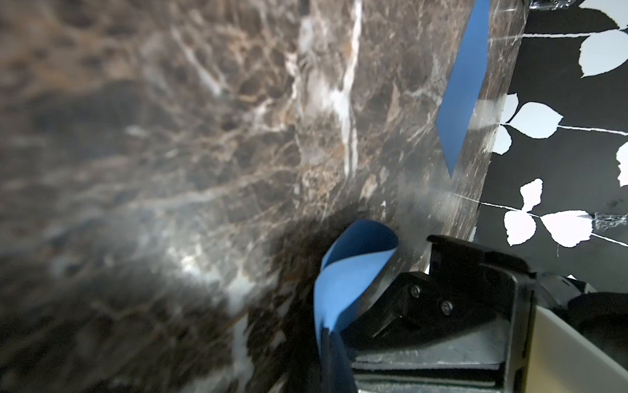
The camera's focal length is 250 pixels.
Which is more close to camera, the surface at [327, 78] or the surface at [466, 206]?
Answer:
Measured from the camera, the closer of the surface at [327, 78] and the surface at [466, 206] is the surface at [327, 78].
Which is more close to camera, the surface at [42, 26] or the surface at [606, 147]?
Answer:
Measured from the camera, the closer of the surface at [42, 26] and the surface at [606, 147] is the surface at [42, 26].
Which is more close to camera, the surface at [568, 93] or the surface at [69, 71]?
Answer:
Measured from the camera, the closer of the surface at [568, 93] and the surface at [69, 71] is the surface at [69, 71].
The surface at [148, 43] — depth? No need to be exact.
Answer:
Along the camera's viewing axis, the surface at [148, 43] is 39 mm out.
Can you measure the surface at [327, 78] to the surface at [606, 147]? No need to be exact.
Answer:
Between the surface at [327, 78] and the surface at [606, 147], the distance is 781 mm.
